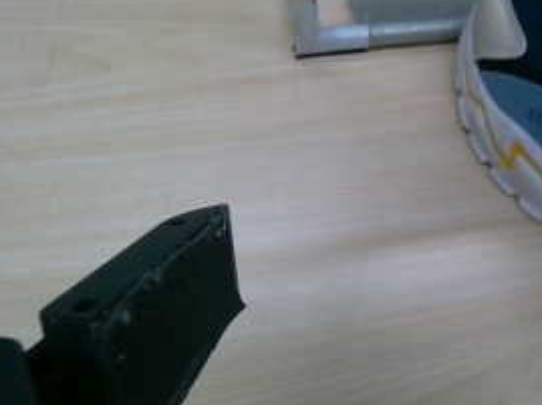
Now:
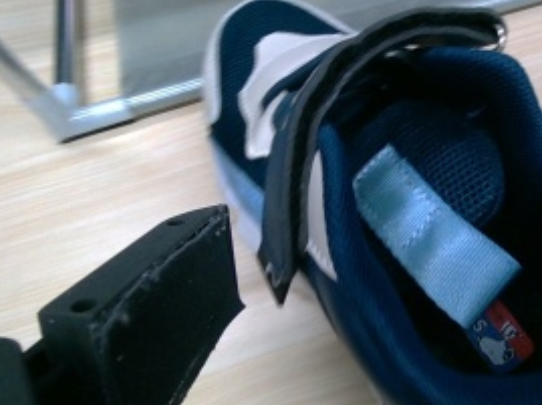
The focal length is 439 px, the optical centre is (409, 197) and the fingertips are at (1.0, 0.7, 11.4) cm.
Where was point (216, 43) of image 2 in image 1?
out of view
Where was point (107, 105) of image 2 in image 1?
[350, 30]
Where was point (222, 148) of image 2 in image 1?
[522, 80]
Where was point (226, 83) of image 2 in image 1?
[525, 23]
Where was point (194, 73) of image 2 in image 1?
[432, 17]
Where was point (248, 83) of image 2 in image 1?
out of view
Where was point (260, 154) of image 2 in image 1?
out of view
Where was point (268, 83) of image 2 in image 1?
out of view
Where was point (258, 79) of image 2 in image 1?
out of view
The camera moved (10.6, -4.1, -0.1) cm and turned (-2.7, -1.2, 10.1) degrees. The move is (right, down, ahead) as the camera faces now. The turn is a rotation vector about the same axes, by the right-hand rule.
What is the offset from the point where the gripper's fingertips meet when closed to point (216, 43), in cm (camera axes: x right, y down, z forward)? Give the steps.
Match in image 1: out of view, so can't triangulate
Estimated depth ≈ 17.7 cm
Right of the camera = (x - centre x) × depth / focal length = (216 - 409) × 17.7 / 439 = -7.8 cm
Down from the camera = (y - centre y) × depth / focal length = (43 - 197) × 17.7 / 439 = -6.2 cm
Offset = (right, down, depth) - fingertips = (-7.8, -6.2, 17.7) - (1.0, 0.7, 11.4) = (-8.8, -6.9, 6.3) cm
Is that point where the fingertips would close? no
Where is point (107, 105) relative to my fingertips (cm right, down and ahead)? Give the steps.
Match in image 1: (350, 30)
Lens distortion: small
Corrected for the turn = (350, 30) rotated by (2.7, 1.2, -10.1) degrees = (328, 19)
Parallax in x = 328 - 107 = 221 px
Pixels from centre = 328 - 409 = -81 px
Depth = (focal length × move right - pixels from centre × move ahead) / parallax = (439 × 10.6 - (-81) × (-0.1)) / 221 = (4653.4 - 8.1) / 221 = 4645.3 / 221 = 21.0 cm
Right of the camera ≈ -14.6 cm
Down from the camera ≈ -4.5 cm
Offset = (right, down, depth) - fingertips = (-14.6, -4.5, 21.0) - (1.0, 0.7, 11.4) = (-15.6, -5.2, 9.6) cm
Is that point where the fingertips would close? no
